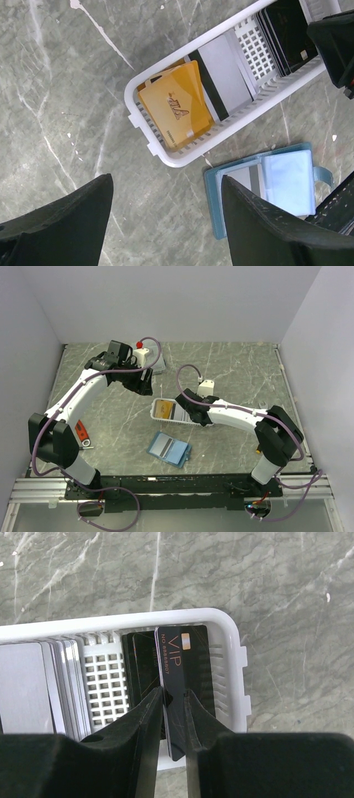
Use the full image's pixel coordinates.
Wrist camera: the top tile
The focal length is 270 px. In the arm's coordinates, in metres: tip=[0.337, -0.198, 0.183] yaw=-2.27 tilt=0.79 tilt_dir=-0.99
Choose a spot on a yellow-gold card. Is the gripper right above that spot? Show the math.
Yellow-gold card: at (178, 112)
Where the gripper would land: (131, 144)
Offset right in the picture ≈ 0.048 m
Offset up in the picture ≈ 0.036 m
Picture right, in the arm's axes = (cos(yaw), sin(yaw)) = (cos(-2.27), sin(-2.27)) = (-0.644, -0.765)
Picture up, in the arm's axes = (-sin(yaw), cos(yaw)) = (0.765, -0.644)
Move = offset right * picture right + offset up * picture up = 0.048 * (-0.644, -0.765) + 0.036 * (0.765, -0.644) = (-0.003, -0.060) m
Target = tip + move = (0.337, -0.198) + (-0.003, -0.060) = (0.334, -0.258) m
Distance to move = sqrt((-0.003)^2 + (-0.060)^2) = 0.060 m
Lined up (within 0.02 m)? 0.060 >= 0.02, so no
